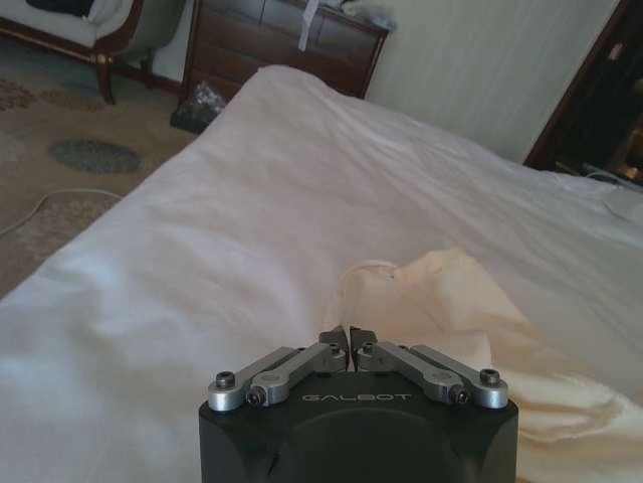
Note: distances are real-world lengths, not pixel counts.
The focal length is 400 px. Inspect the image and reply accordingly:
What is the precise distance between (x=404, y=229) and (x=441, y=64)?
9.955 feet

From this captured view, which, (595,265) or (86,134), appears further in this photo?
(86,134)

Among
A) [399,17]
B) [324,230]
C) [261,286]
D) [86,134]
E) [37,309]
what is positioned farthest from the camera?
[399,17]

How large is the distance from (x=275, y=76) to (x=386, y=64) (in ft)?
7.410

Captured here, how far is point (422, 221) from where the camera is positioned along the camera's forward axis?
0.458 m

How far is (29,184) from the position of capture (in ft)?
4.529

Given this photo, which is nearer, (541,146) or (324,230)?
(324,230)

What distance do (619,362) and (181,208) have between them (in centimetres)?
38.8

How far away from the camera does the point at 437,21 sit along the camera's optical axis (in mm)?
2853

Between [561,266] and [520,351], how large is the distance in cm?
30.3

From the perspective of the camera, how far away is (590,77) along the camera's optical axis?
294.3 centimetres

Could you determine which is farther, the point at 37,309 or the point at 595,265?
the point at 595,265

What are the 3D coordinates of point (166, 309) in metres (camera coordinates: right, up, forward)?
(-0.089, -0.035, 0.223)

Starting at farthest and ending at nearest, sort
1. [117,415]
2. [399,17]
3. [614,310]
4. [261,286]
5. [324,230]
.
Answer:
[399,17] > [614,310] > [324,230] > [261,286] > [117,415]

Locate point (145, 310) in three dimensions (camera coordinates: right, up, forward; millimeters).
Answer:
(-99, -35, 218)

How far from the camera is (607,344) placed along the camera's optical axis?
346 mm

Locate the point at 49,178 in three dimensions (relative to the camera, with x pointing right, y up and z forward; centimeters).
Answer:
(-101.6, 25.4, 145.4)

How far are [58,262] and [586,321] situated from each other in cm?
43.3

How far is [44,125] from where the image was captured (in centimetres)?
181.3

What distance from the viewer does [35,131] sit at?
1.735m

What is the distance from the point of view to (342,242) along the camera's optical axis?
346 mm

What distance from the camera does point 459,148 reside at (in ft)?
3.663

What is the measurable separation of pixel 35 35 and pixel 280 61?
4.431 feet
